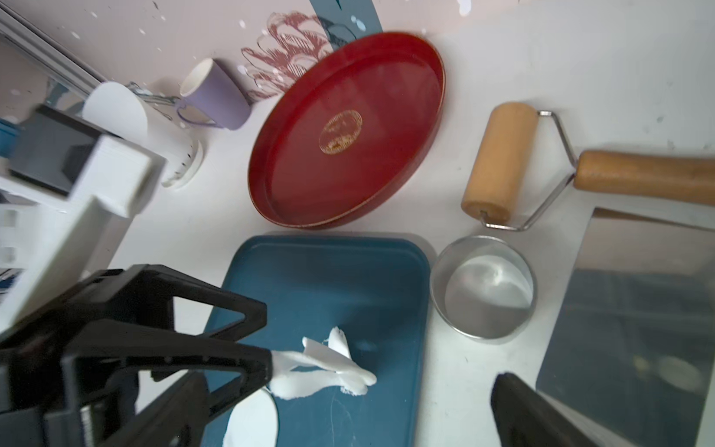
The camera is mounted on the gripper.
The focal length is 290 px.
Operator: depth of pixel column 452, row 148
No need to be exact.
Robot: approx. 12 inches
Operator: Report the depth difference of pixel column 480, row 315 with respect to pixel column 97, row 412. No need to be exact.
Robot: approx. 5 inches
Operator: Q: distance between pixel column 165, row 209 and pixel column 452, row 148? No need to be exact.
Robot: approx. 22 inches
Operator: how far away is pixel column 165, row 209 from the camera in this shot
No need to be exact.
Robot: approx. 23 inches
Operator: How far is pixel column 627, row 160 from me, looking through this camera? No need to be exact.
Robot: approx. 8 inches
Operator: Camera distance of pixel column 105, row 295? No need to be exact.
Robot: approx. 6 inches
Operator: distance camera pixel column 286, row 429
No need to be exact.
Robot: approx. 10 inches
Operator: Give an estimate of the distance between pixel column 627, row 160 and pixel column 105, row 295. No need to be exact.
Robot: approx. 13 inches
